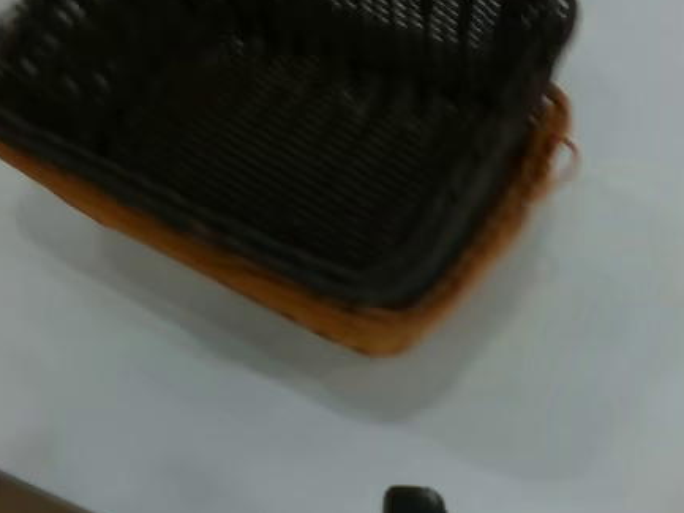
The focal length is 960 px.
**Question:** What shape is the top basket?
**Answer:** Rectangular with rounded corners

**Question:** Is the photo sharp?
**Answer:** No, it is noticeably blurry.

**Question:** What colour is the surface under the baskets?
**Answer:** White or pale grey

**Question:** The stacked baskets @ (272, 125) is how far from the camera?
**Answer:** 595mm.

